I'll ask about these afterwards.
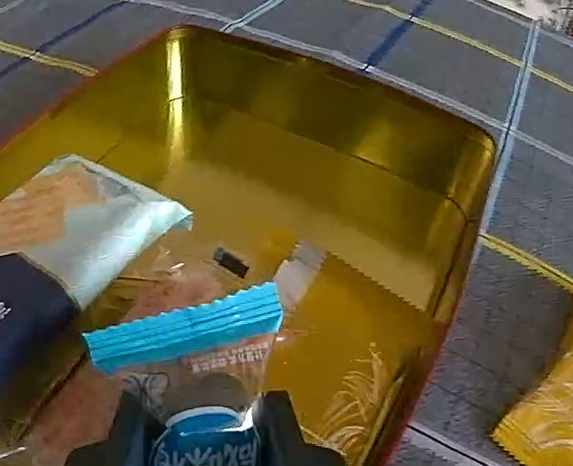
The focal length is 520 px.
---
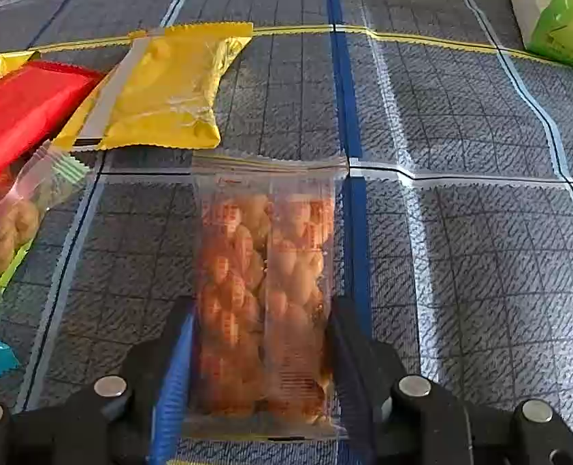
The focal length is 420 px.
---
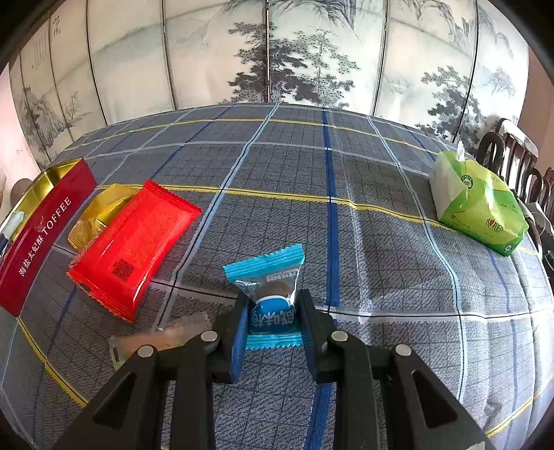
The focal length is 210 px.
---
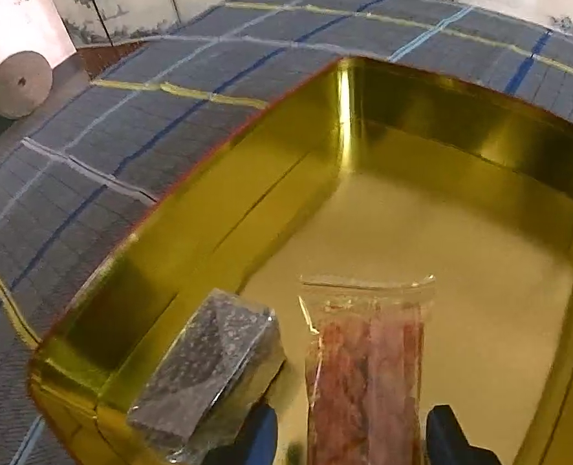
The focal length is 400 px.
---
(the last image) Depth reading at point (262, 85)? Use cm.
Point (262, 85) appears at a camera distance of 31.3 centimeters.
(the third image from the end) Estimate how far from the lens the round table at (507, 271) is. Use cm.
From where the picture was taken, the round table at (507, 271) is about 13.4 centimeters away.
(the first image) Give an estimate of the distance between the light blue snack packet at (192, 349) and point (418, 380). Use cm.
Measured in 3D, the distance from the light blue snack packet at (192, 349) to point (418, 380) is 7.4 centimeters.
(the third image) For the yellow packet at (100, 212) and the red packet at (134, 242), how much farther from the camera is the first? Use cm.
The extra depth of the yellow packet at (100, 212) over the red packet at (134, 242) is 2.4 centimeters.
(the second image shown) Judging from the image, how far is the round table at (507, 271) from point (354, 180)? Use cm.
The straight-line distance between the round table at (507, 271) and point (354, 180) is 6.7 centimeters.
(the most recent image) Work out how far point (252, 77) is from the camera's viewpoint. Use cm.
The camera sees point (252, 77) at a depth of 32.7 centimeters.
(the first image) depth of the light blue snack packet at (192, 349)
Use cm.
The z-distance from the camera to the light blue snack packet at (192, 349) is 10.8 centimeters.
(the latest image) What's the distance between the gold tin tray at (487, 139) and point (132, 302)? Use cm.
In the real scene, the gold tin tray at (487, 139) and point (132, 302) are separated by 19.9 centimeters, point to point.
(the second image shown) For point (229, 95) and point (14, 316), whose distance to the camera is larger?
Between point (229, 95) and point (14, 316), the one lying at greater depth is point (229, 95).
